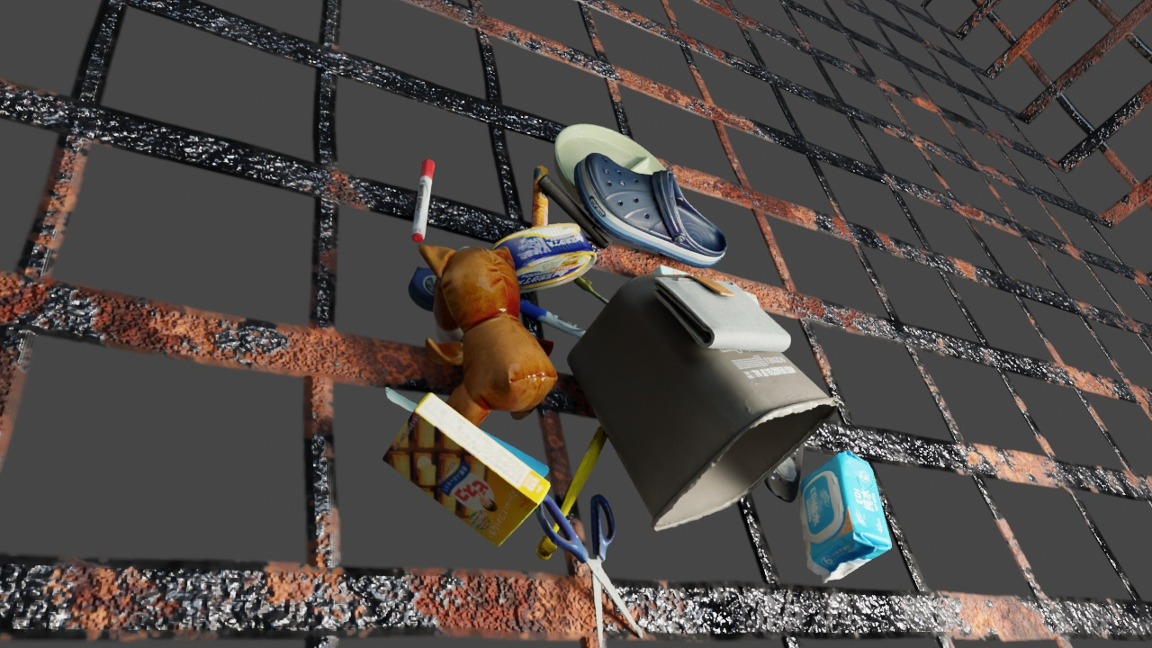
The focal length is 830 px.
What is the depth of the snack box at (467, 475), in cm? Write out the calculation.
Edge pixels: (386, 388), (548, 492)
Real size ~ 17.7 cm
Apparent size = sqrt((548 - 386)**2 + (492 - 388)**2) = 193 px
Distance = focal length * real size / apparent size = 830 * 17.7 / 193 = 76.1 cm
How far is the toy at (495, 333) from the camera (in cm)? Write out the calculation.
Edge pixels: (447, 247), (516, 418)
Real size ~ 19.3 cm
Apparent size = sqrt((516 - 447)**2 + (418 - 247)**2) = 184 px
Distance = focal length * real size / apparent size = 830 * 19.3 / 184 = 87.1 cm
